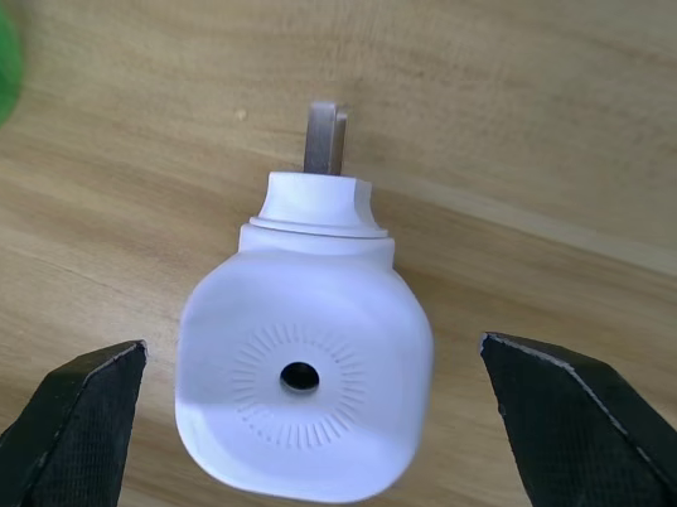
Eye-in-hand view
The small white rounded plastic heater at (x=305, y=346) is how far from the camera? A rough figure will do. 9 centimeters.
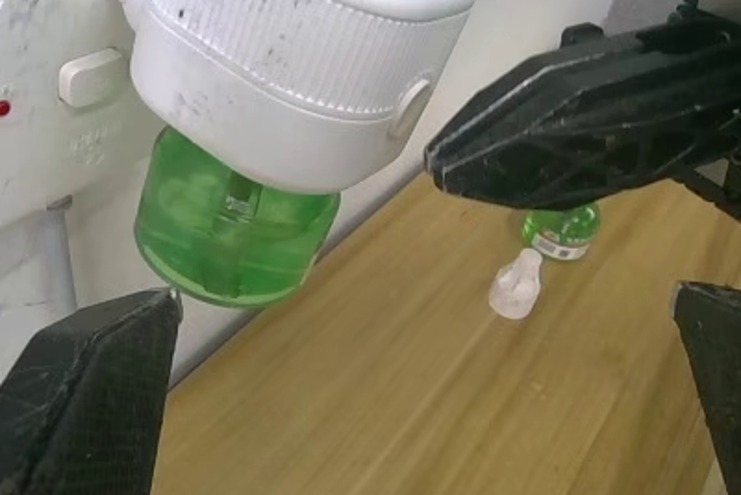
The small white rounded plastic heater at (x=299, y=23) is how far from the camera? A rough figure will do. 11 centimeters.
